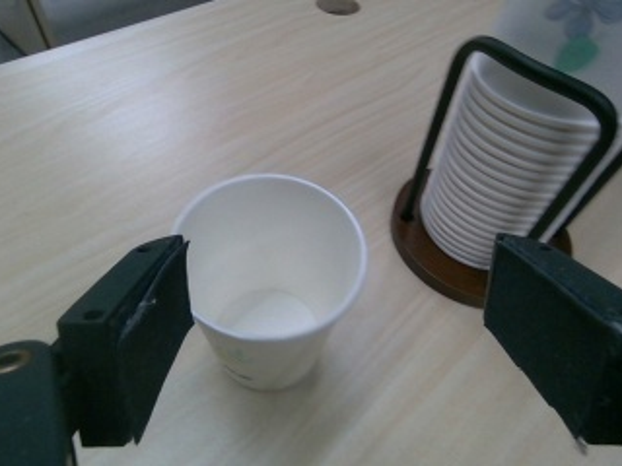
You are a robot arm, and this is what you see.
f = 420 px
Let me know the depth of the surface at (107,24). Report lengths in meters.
1.110m
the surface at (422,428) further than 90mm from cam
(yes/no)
yes
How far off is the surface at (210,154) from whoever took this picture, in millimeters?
298mm
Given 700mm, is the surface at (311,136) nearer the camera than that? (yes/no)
yes
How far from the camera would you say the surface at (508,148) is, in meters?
0.182m
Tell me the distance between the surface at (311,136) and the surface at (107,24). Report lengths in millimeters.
1079mm
